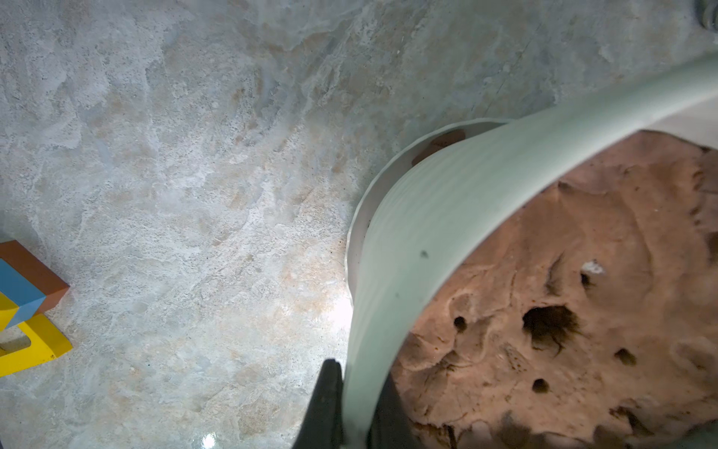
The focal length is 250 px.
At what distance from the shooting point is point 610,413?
0.103 meters

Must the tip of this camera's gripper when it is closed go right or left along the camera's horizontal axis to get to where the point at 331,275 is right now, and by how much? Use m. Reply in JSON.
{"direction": "left", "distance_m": 0.022}

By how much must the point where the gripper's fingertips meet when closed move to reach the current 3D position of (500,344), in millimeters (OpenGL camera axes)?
(62, 4, -11)

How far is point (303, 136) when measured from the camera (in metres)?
0.215

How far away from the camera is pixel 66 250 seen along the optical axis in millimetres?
246

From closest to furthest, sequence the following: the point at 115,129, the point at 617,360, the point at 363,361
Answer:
the point at 363,361
the point at 617,360
the point at 115,129

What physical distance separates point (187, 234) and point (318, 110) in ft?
0.533

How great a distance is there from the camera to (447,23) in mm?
194

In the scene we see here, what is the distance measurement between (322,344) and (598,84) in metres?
0.319

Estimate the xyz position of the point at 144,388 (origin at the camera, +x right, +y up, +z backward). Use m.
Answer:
(-0.233, -0.167, -0.277)

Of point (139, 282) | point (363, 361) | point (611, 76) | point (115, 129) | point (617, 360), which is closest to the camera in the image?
point (363, 361)

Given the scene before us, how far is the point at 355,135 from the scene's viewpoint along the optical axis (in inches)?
8.40

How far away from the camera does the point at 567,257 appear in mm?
95

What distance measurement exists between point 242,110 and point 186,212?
102mm

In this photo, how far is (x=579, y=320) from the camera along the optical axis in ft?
0.328

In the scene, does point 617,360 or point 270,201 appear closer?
point 617,360

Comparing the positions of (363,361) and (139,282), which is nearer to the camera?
(363,361)

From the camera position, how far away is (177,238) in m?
0.239

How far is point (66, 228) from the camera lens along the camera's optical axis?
241mm

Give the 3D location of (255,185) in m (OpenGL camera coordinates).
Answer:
(-0.089, 0.035, -0.225)

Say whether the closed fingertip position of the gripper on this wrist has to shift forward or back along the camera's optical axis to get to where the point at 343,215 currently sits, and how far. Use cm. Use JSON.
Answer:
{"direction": "forward", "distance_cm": 13.3}

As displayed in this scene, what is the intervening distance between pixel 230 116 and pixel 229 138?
0.017m

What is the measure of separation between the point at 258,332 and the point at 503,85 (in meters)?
0.305

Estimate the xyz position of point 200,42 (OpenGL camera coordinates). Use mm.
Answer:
(-125, 141, -204)

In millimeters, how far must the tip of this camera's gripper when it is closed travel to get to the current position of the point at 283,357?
197

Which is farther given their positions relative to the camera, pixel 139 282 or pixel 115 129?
pixel 139 282

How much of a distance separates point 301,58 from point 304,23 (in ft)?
0.078
